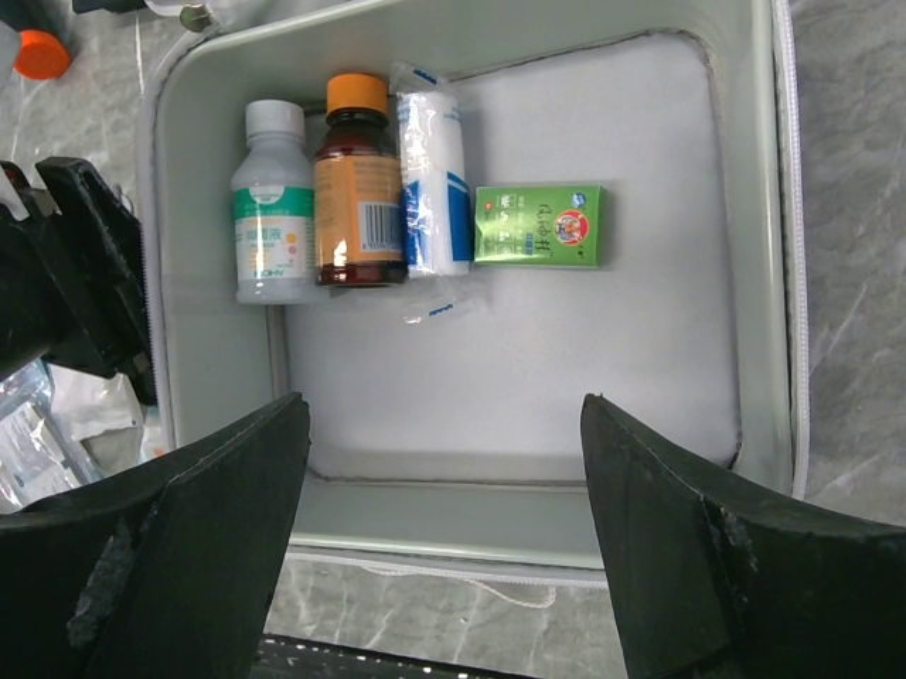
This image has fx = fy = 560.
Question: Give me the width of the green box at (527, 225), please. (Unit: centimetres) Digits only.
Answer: 3.5

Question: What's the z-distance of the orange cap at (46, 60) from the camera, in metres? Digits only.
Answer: 0.360

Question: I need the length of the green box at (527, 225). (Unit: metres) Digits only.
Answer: 0.057

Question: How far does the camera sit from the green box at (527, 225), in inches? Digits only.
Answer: 9.8

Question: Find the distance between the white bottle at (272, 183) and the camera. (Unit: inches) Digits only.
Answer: 10.4

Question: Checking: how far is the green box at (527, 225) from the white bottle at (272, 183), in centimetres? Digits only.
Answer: 12.3

